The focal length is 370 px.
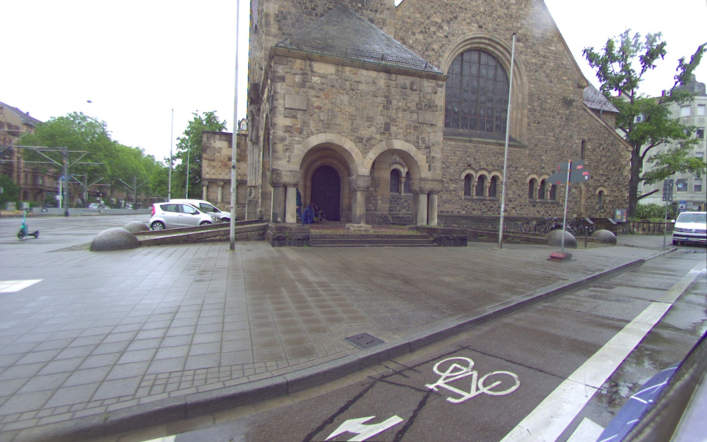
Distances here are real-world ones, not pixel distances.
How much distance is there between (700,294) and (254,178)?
18613 millimetres

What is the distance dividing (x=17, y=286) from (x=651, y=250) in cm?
2182

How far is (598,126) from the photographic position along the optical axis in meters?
28.5

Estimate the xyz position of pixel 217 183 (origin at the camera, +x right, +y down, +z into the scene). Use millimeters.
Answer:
(-9822, -2375, 27381)

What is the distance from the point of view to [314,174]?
2003 centimetres

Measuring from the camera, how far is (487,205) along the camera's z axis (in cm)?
2434

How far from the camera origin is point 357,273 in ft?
25.2

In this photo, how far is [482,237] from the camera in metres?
15.8

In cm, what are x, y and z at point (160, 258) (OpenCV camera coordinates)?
(-465, 98, 905)

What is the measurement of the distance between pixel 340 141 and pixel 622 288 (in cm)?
960

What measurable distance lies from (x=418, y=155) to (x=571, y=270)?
23.7 feet

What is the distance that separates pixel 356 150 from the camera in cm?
1403

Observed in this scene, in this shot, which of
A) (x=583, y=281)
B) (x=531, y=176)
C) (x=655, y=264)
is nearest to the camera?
(x=583, y=281)

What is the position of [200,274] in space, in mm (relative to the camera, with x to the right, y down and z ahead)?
(-2883, 1080, 7082)

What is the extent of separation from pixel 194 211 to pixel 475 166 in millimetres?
17471

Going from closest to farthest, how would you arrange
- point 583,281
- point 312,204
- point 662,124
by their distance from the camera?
point 583,281 < point 312,204 < point 662,124

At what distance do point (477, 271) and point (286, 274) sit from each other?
439 cm

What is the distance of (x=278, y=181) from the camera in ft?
43.2

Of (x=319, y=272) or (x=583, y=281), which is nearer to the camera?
(x=319, y=272)

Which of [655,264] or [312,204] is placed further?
[312,204]

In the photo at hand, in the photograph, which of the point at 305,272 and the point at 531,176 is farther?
the point at 531,176

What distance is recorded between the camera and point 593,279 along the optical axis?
859cm

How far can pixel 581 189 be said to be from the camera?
26806mm
